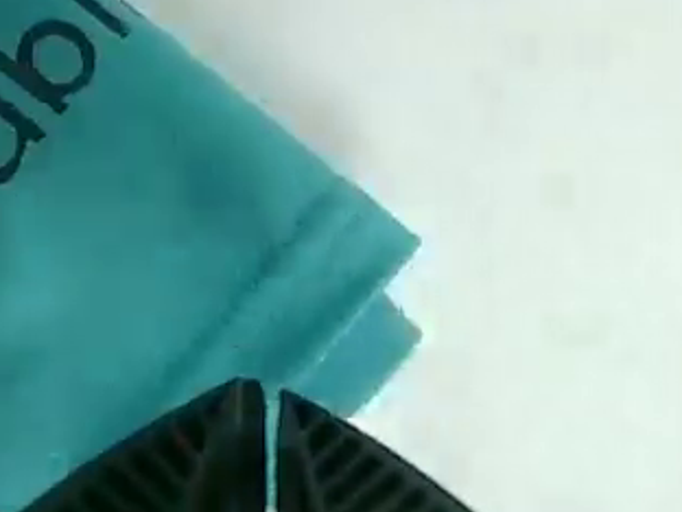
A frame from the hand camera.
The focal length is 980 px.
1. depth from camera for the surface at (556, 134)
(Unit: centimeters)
roughly 20.5 centimeters
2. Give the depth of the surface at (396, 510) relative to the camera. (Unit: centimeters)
roughly 10.6 centimeters
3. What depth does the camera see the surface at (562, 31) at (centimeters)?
roughly 20.5 centimeters
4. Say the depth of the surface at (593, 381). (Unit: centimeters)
roughly 20.6 centimeters
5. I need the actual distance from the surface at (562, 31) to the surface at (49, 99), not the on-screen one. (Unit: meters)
roughly 0.104 meters
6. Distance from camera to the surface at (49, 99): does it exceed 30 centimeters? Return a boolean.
false
